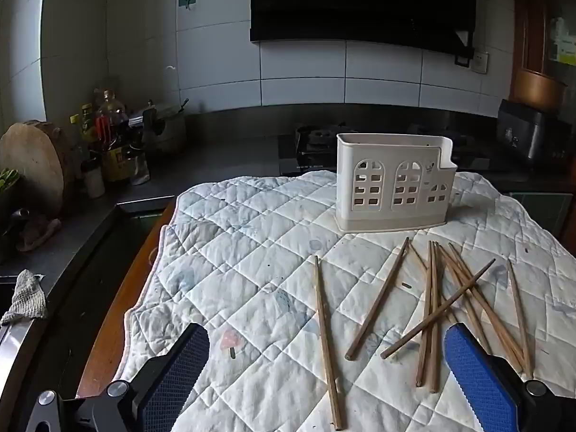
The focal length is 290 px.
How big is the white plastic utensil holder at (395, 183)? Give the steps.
Real size ≈ 16.2 cm
Opposite edges: (395, 231), (397, 133)
Size in pixels = √((397 - 395)² + (231 - 133)²) = 98 px
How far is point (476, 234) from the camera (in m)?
0.468
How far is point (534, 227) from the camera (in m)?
0.493
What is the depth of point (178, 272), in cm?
37.5
